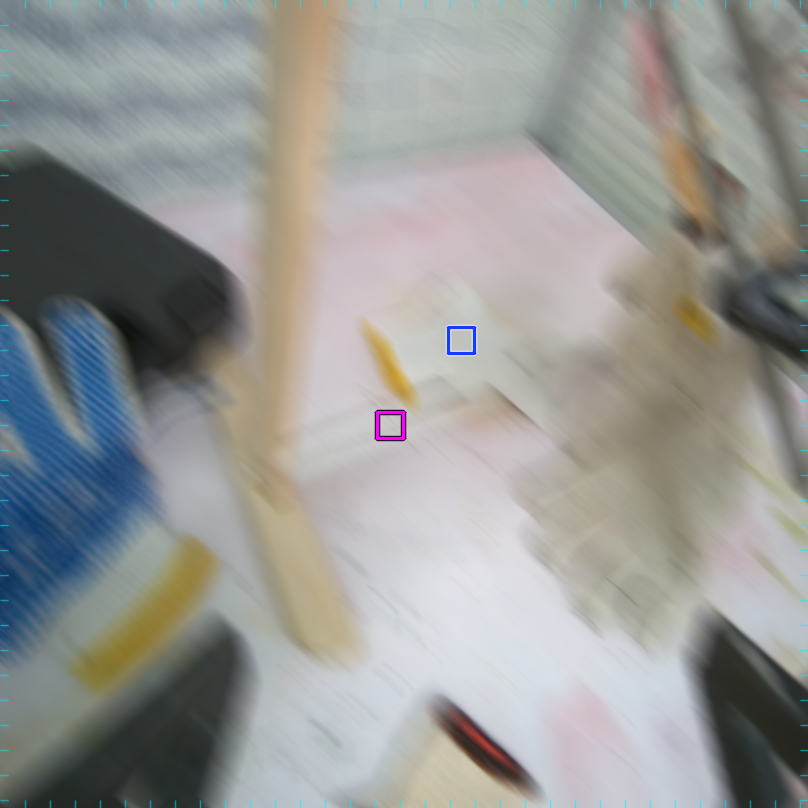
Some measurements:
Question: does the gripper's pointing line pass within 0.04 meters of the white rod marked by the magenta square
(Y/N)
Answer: N.

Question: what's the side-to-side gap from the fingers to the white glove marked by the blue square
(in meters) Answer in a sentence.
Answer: Compared with the fingertips, the white glove marked by the blue square sits off to the side by 0.007 meters to the left.

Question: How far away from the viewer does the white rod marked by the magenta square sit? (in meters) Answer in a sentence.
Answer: The distance from the camera to the white rod marked by the magenta square is 0.335 meters.

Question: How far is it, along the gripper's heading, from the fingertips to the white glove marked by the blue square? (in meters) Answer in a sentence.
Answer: The along-axis distance from the fingertips to the white glove marked by the blue square works out to 0.300 meters.

